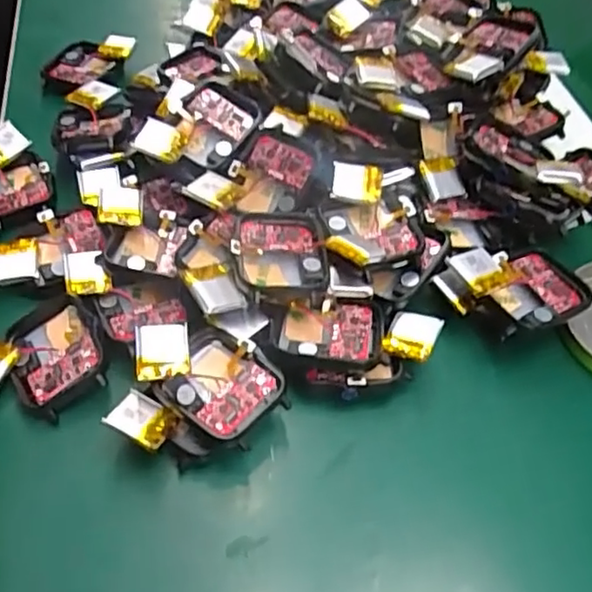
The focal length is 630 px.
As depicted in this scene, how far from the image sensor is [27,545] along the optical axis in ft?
0.672

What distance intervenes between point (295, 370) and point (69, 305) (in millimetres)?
96

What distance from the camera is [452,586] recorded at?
206 mm

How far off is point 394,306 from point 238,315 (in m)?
0.063

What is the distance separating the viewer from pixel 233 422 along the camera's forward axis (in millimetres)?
222

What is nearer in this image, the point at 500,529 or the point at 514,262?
the point at 500,529

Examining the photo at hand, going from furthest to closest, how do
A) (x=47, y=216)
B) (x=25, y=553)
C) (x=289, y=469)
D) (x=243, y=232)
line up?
1. (x=47, y=216)
2. (x=243, y=232)
3. (x=289, y=469)
4. (x=25, y=553)

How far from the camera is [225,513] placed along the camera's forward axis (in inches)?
8.57

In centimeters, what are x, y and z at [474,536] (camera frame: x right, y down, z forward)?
(6.1, 8.4, 21.8)

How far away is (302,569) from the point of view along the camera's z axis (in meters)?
0.207

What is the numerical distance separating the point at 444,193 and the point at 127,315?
0.154 m

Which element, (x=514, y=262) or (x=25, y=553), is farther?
(x=514, y=262)

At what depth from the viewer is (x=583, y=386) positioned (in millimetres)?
262

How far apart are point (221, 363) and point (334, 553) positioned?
3.09 inches

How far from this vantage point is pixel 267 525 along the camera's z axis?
8.49 inches

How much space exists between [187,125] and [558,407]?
20.1 centimetres

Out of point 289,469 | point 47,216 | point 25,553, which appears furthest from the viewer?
point 47,216

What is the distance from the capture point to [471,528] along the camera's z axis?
0.720 ft

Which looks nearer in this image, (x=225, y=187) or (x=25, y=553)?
(x=25, y=553)

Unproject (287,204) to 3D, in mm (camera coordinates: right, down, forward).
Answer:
(-4, -40, 277)

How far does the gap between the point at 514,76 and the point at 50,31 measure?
0.293 metres

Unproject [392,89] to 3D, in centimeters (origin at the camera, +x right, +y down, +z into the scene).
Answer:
(4.5, -9.7, 30.3)

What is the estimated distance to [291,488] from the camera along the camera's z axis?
8.86 inches
